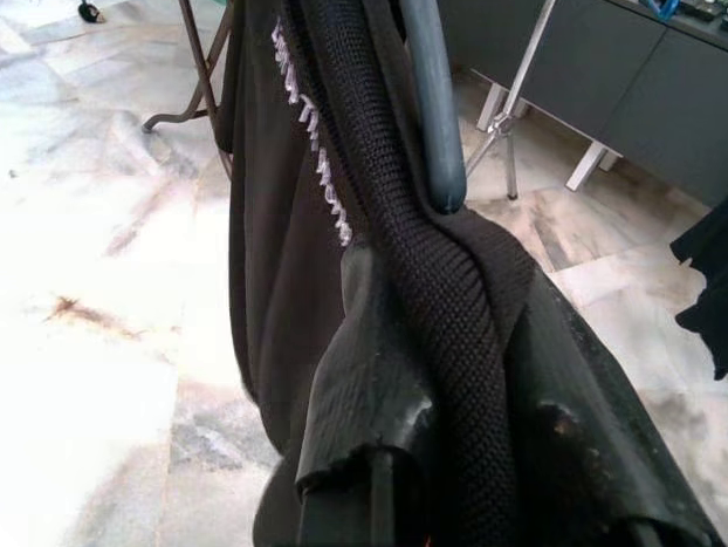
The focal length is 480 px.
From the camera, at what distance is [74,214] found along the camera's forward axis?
1054 millimetres

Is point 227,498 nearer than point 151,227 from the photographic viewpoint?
Yes

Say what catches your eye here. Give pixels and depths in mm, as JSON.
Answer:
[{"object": "dark blue-grey bar", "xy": [427, 95], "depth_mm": 71}]

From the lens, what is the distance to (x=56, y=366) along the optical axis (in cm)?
82.2

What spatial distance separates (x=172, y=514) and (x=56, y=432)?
0.232 metres

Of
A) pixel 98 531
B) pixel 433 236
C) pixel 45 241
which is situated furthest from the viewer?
pixel 45 241

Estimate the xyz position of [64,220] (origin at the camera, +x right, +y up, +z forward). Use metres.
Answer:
(-0.658, 0.116, 1.036)

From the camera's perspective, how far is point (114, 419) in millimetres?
776

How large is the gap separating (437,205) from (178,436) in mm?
824

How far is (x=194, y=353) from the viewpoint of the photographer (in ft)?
2.888

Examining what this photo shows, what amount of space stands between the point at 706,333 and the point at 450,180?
46.64 inches

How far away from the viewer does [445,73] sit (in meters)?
0.073

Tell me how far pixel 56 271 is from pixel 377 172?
107.6 cm

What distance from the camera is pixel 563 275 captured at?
1.219 metres

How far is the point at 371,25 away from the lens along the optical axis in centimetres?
7.5

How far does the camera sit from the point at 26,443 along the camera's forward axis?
0.731 meters

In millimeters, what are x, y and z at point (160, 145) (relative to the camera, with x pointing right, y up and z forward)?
(-550, 346, 1274)
